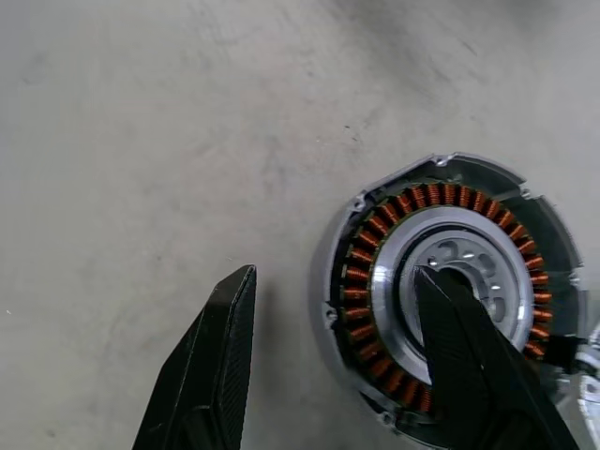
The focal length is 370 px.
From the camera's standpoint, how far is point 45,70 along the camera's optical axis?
4.95 inches

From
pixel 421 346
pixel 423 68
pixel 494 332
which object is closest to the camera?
pixel 494 332

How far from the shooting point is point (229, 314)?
0.250 feet

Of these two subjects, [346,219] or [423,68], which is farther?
[423,68]

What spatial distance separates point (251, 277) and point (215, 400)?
0.037 m

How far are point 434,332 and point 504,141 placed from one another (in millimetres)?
107

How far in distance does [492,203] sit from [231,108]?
0.096 m

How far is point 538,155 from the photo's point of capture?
0.521 feet

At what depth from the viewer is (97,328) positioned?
0.353 feet

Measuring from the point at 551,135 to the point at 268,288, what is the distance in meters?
0.143

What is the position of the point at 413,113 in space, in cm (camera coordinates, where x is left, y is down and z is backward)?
(-4.8, -4.4, -14.9)

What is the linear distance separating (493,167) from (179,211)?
11.0 cm

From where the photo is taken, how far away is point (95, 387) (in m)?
0.104

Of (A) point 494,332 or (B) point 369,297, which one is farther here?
(B) point 369,297

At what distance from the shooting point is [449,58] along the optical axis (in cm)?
16.0

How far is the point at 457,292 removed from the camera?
0.083 metres

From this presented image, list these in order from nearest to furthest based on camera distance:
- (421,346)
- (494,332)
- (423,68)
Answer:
(494,332), (421,346), (423,68)

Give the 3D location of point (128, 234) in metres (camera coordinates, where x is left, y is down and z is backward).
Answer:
(0.052, 0.003, -0.117)

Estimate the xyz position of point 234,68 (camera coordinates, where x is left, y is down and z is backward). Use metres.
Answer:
(0.022, -0.058, -0.138)

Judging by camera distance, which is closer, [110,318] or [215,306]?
[215,306]

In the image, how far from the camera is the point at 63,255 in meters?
0.111

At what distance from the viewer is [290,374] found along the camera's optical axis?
0.113 m

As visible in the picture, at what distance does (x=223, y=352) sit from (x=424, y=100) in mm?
129
